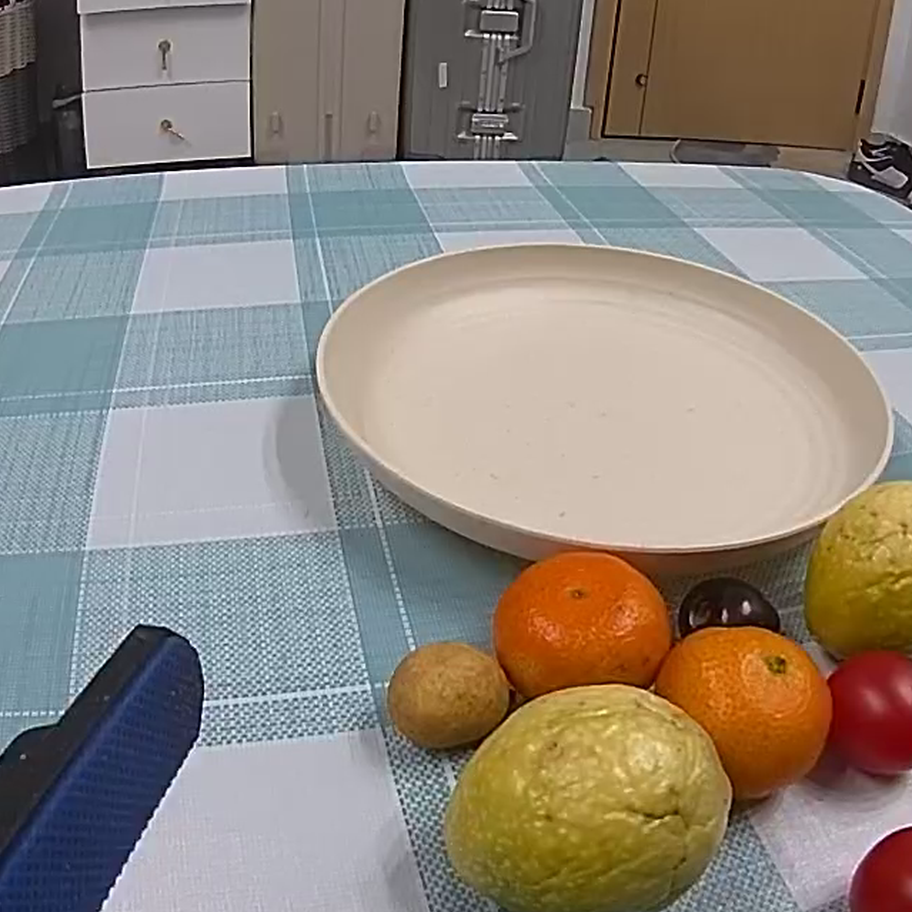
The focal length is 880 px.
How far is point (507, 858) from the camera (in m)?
0.153
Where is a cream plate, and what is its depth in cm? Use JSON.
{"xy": [657, 410], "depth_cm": 37.2}
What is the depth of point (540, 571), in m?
0.241
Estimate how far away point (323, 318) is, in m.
0.422
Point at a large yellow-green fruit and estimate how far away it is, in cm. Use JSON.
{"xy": [593, 809], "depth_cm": 15.1}
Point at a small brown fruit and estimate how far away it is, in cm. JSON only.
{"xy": [450, 694], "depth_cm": 20.8}
